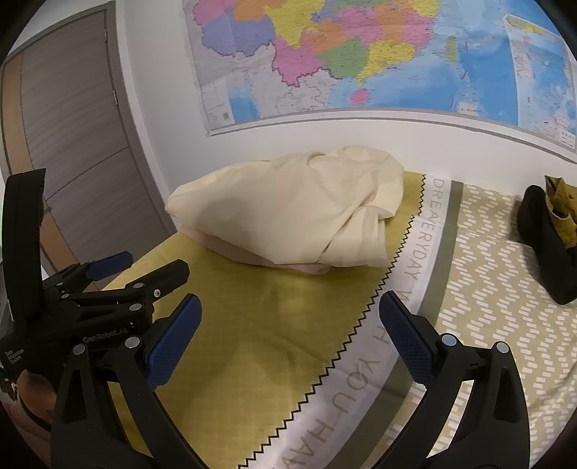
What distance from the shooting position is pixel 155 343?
0.213ft

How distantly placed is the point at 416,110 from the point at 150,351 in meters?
0.378

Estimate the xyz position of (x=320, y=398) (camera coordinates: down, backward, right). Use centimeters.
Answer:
(13.2, -14.7, 2.5)

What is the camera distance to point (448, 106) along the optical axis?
0.212 meters

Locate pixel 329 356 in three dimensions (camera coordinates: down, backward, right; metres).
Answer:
(0.107, -0.177, 0.035)

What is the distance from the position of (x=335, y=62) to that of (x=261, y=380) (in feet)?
1.435

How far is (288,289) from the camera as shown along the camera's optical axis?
0.248m

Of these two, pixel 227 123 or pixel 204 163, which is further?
pixel 204 163

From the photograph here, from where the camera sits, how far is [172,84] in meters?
0.564

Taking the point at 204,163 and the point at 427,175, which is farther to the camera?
the point at 204,163

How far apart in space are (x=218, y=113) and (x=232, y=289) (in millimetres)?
497

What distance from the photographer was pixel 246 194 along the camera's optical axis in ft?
0.911

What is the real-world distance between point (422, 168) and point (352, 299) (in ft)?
0.800

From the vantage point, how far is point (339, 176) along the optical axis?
0.256m

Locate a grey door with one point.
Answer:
(72, 145)

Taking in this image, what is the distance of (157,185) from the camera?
111.5cm

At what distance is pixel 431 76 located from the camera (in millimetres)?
200

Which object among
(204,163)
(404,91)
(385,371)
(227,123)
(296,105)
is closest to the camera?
(385,371)
